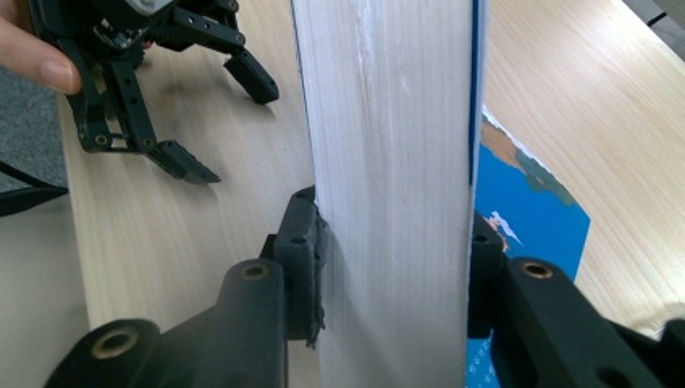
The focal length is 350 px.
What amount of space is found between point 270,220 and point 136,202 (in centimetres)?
8.7

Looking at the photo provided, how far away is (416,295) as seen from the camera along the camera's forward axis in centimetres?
8.0

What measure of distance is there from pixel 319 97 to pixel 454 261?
0.05 m

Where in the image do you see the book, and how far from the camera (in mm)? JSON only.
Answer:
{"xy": [388, 122], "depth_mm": 75}

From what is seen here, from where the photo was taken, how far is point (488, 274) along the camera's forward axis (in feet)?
0.26

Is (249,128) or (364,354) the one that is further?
(249,128)

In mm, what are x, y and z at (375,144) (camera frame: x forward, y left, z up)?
(77, -7, 11)

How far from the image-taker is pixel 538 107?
1.059 feet

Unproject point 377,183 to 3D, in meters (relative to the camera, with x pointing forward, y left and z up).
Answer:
(0.079, -0.008, 0.002)

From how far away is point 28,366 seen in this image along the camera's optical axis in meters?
0.25

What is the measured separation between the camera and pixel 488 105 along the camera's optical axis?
0.31 metres

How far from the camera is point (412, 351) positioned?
0.269 ft

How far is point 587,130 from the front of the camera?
32.0 centimetres

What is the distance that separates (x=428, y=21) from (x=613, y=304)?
10.94 inches

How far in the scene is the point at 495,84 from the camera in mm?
326

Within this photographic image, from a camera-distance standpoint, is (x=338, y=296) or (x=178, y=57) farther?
(x=178, y=57)

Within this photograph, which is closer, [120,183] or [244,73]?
[120,183]

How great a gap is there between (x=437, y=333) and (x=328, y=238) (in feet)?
0.11
